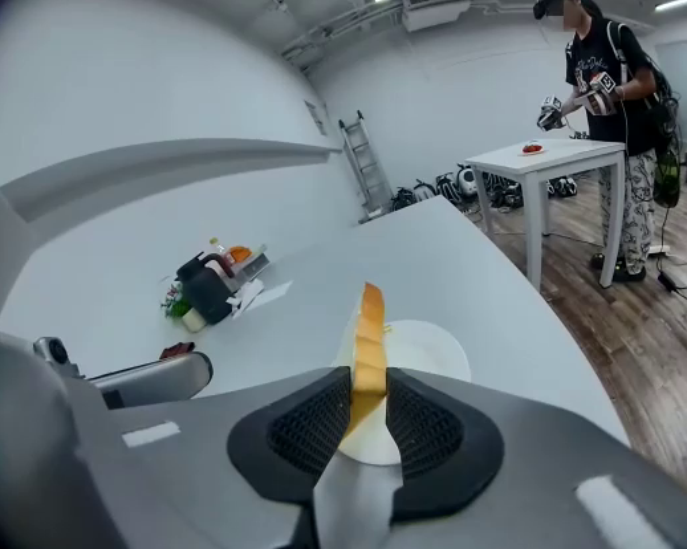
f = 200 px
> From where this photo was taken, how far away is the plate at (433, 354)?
Close to 18.0 centimetres.
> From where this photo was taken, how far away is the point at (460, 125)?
Close to 219.7 centimetres.
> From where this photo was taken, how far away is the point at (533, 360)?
Close to 12.0 centimetres.
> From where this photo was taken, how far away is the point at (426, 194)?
Close to 244.2 centimetres.
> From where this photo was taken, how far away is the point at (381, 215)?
Close to 239.5 centimetres.
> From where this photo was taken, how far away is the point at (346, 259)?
Close to 53.4 centimetres.
